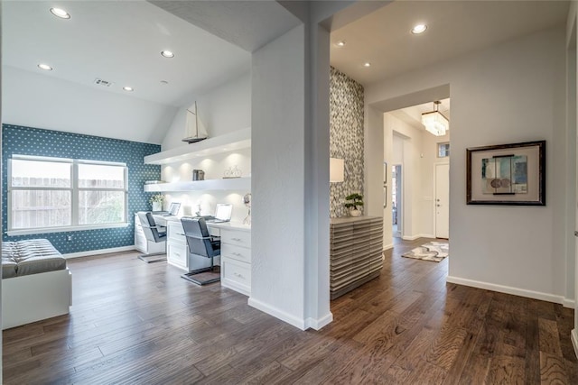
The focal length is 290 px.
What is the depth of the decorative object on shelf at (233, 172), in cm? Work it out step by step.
Opposite edges: (223, 173), (242, 172)
Actual size ≈ 30.9 cm
Size in pixels = √((242 − 223)² + (173 − 172)²) = 19 px
Depth = focal length × actual size ÷ size in pixels = 290 × 30.9 ÷ 19 = 471.6 cm
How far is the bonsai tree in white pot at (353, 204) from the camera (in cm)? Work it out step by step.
Opposite edges: (353, 192), (353, 216)
Actual size ≈ 35.6 cm
Size in pixels = 216 − 192 = 24 px
Depth = focal length × actual size ÷ size in pixels = 290 × 35.6 ÷ 24 = 430.2 cm
